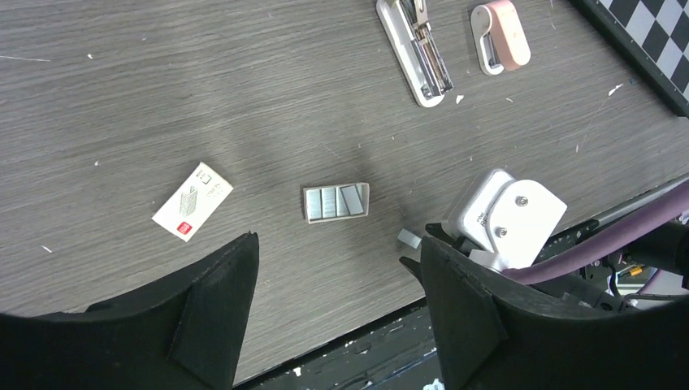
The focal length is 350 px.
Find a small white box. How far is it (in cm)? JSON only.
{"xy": [197, 198], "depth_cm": 26.1}
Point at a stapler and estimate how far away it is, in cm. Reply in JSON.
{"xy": [436, 85], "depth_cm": 32.2}
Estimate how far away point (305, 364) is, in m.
0.34
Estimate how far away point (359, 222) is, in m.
0.33
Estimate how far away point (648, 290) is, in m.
0.51
